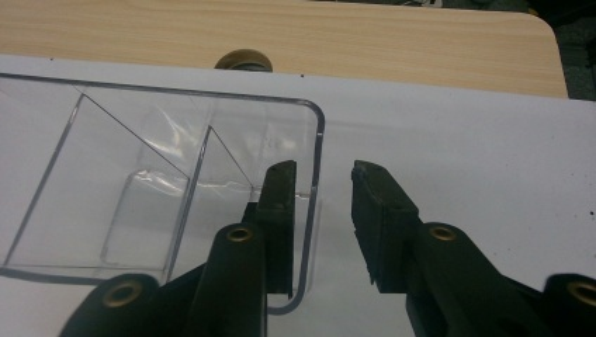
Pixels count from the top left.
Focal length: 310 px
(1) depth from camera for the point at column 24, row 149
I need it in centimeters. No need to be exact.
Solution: About 22cm from the camera.
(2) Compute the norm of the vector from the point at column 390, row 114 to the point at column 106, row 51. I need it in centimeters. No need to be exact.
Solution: The distance is about 25cm.
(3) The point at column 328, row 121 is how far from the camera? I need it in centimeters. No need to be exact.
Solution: Maybe 20cm.
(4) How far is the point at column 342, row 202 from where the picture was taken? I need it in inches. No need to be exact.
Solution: It's roughly 7in from the lens.
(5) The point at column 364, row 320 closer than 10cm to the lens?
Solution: No.
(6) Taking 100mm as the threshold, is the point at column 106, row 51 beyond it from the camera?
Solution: Yes.
